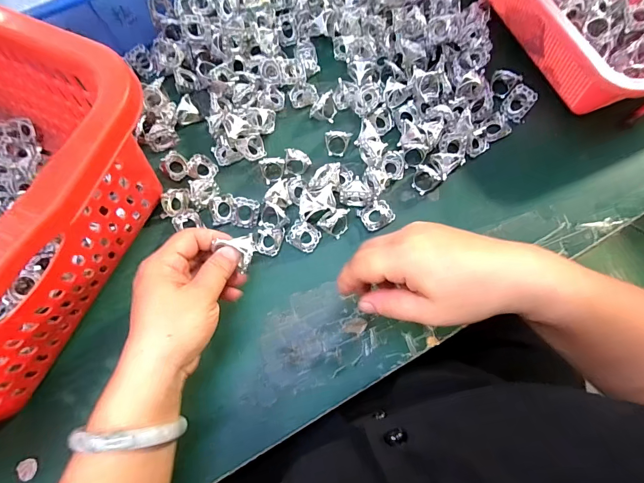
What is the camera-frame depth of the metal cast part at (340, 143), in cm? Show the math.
Edge pixels: (324, 134), (352, 134)
Physical span across the view ≈ 2.9 cm
Span in the image = 352 - 324 = 28 px
Focal length ≈ 350 px
Distance from the camera = focal length × physical span / span in the image = 350 × 2.9 / 28 = 36.2 cm
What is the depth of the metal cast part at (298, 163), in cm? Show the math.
Edge pixels: (284, 161), (311, 161)
Physical span across the view ≈ 2.7 cm
Span in the image = 311 - 284 = 27 px
Distance from the camera = focal length × physical span / span in the image = 350 × 2.7 / 27 = 35.0 cm
